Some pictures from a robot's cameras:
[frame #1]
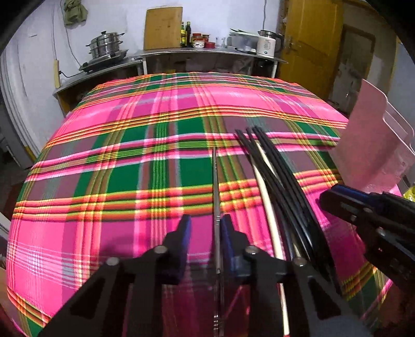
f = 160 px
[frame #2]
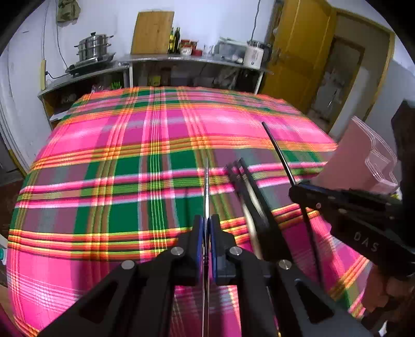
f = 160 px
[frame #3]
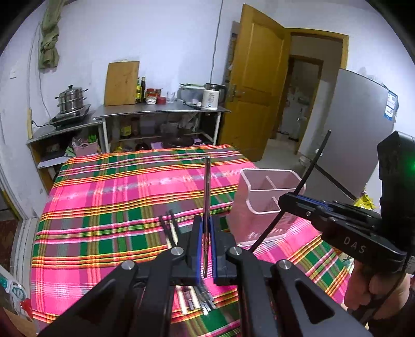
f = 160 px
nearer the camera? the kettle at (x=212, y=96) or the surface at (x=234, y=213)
The surface at (x=234, y=213)
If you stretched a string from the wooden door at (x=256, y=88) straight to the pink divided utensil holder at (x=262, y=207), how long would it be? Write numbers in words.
Sixty-four inches
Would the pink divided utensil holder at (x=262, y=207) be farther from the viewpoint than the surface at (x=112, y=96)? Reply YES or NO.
NO
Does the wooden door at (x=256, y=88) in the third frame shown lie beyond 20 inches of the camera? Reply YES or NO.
YES
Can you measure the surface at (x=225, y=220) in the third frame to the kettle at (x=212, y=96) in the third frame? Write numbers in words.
Forty-six inches
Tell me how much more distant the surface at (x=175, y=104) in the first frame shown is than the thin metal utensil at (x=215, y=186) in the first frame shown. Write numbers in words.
Four inches
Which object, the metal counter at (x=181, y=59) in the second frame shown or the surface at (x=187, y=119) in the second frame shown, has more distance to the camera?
The metal counter at (x=181, y=59) in the second frame shown
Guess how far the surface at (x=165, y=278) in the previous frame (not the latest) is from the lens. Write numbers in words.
Two inches
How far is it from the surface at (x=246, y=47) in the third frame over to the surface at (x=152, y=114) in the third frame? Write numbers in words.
Forty-six inches
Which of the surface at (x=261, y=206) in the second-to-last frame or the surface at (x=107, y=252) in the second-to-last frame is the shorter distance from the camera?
The surface at (x=107, y=252) in the second-to-last frame
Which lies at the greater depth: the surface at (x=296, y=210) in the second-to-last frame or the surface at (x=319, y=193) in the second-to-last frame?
The surface at (x=296, y=210) in the second-to-last frame
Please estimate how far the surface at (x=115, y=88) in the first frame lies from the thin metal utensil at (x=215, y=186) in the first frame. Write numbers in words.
Sixteen inches
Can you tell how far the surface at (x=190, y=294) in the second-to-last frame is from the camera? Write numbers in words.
Five inches
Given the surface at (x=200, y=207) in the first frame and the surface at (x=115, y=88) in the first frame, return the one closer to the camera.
The surface at (x=200, y=207) in the first frame
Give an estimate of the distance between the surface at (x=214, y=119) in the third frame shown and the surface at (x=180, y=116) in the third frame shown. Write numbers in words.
Fourteen inches
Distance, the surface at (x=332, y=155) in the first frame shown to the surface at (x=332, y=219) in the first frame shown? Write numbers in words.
Five inches
